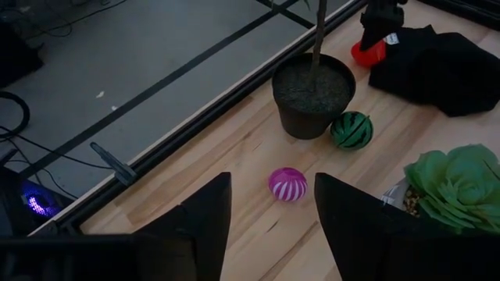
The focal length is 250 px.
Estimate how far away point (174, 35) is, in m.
2.013
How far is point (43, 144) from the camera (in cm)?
151.8
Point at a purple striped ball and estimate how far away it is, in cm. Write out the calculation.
Location: (287, 179)
Edges: (269, 184), (306, 184)
Apparent size = 306 - 269 = 37 px
Physical size ≈ 5.2 cm
Distance = focal length × physical size / apparent size = 250 × 5.2 / 37 = 35.1 cm
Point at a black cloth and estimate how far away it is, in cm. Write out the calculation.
Location: (438, 71)
Edges: (428, 103), (454, 33)
Apparent size = √((454 - 428)² + (103 - 33)²) = 75 px
Physical size ≈ 12.6 cm
Distance = focal length × physical size / apparent size = 250 × 12.6 / 75 = 42.0 cm
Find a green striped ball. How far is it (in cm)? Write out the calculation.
Location: (351, 129)
Edges: (351, 112), (351, 149)
Apparent size = 149 - 112 = 37 px
Physical size ≈ 5.7 cm
Distance = focal length × physical size / apparent size = 250 × 5.7 / 37 = 38.5 cm
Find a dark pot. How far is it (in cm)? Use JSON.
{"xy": [305, 124], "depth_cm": 37.4}
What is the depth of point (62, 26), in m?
2.087
